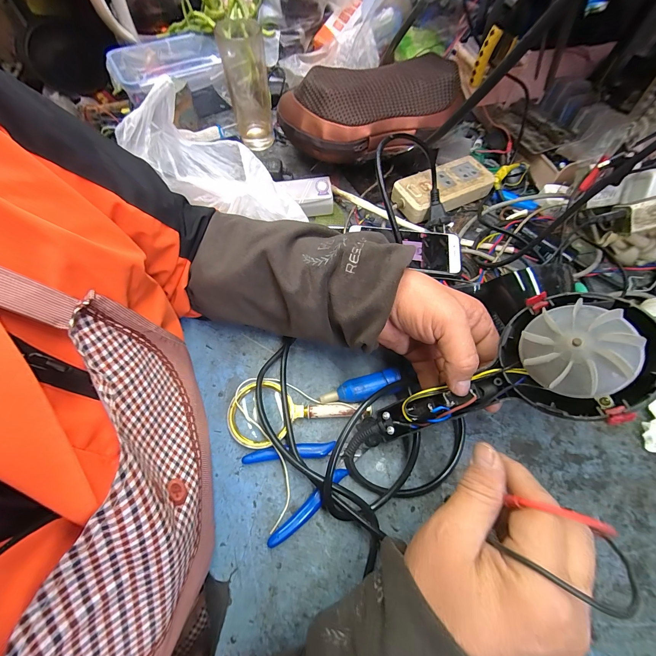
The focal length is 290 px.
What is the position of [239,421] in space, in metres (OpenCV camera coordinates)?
(-0.094, 0.100, 0.310)

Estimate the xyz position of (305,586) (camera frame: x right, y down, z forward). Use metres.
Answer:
(-0.019, 0.223, 0.252)

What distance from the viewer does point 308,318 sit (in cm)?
27.0

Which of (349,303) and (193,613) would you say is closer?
(349,303)

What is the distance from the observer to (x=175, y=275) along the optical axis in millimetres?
296

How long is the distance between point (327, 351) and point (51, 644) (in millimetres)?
278

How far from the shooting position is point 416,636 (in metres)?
0.149

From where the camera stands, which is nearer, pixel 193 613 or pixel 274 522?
pixel 274 522

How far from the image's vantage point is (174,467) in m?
0.205

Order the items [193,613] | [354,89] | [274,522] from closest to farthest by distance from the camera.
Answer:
[274,522] → [193,613] → [354,89]

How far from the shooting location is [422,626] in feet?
0.495

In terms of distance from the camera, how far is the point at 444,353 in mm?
226

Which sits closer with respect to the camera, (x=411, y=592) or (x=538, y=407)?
(x=411, y=592)

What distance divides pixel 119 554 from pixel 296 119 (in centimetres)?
51.5

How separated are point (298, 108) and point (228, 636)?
604 millimetres

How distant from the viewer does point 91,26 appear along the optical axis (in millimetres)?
1426

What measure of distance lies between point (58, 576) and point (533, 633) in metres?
0.218

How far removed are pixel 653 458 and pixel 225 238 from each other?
0.494 m

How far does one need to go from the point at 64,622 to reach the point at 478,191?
1.929 feet

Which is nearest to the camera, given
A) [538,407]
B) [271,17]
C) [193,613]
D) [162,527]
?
[162,527]

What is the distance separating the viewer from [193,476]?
0.703 ft

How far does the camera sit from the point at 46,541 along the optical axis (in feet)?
0.482

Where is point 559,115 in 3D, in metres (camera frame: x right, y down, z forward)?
(0.383, -0.351, 0.483)
